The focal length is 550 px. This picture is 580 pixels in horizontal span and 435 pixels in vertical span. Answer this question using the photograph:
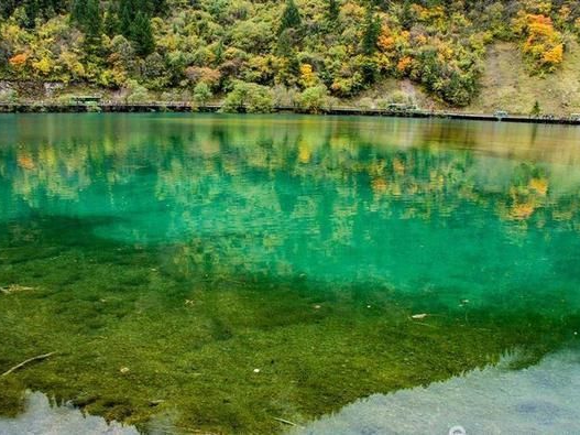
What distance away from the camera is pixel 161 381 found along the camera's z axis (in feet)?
23.3

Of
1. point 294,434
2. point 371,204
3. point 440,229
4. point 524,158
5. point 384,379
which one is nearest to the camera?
point 294,434

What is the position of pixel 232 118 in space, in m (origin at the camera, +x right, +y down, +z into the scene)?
(-7.25, -12.54, 69.99)

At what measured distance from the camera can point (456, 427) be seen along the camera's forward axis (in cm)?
641

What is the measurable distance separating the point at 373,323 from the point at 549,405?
3026mm

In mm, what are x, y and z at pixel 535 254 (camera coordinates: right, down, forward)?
(6292, 959, 14178)

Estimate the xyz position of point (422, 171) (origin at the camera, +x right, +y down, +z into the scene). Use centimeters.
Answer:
(664, -233, 2782)

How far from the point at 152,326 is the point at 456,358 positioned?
15.3 feet

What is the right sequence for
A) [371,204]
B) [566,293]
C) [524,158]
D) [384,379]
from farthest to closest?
[524,158]
[371,204]
[566,293]
[384,379]

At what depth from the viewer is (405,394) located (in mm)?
7060

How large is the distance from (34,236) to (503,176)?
70.8 feet

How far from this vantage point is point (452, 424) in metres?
6.51

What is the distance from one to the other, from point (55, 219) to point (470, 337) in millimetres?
12167

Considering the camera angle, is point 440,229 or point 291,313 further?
point 440,229

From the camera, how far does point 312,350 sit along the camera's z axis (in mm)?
8164

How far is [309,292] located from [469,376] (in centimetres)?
378

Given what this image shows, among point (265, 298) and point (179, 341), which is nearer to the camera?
point (179, 341)

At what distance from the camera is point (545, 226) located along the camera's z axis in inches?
688

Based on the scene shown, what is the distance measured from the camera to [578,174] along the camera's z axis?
1153 inches

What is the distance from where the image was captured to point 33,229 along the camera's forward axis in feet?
48.3

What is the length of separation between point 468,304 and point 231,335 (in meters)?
4.66

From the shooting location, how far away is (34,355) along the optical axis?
770cm

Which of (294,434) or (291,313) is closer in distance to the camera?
(294,434)
